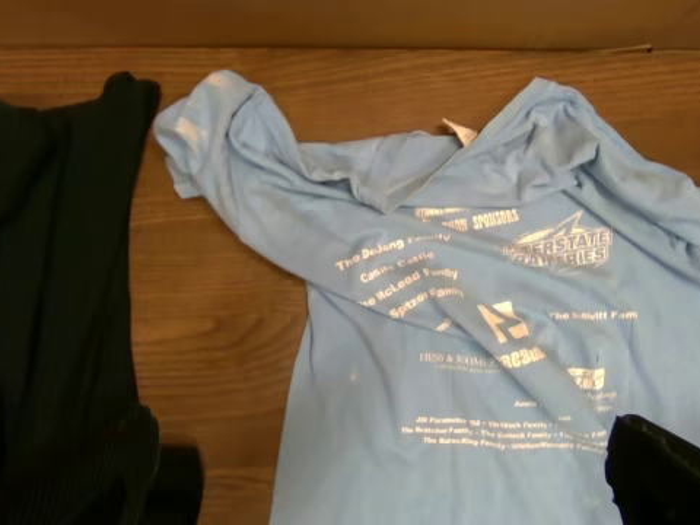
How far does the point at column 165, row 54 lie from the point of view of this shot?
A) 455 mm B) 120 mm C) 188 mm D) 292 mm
A
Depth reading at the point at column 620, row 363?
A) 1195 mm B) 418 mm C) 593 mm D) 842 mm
B
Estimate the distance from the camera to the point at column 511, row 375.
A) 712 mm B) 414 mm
B
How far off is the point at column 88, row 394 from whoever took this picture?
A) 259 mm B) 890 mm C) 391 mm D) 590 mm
C
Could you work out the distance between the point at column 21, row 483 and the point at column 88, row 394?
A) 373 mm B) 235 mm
A
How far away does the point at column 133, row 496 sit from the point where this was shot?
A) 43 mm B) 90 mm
B
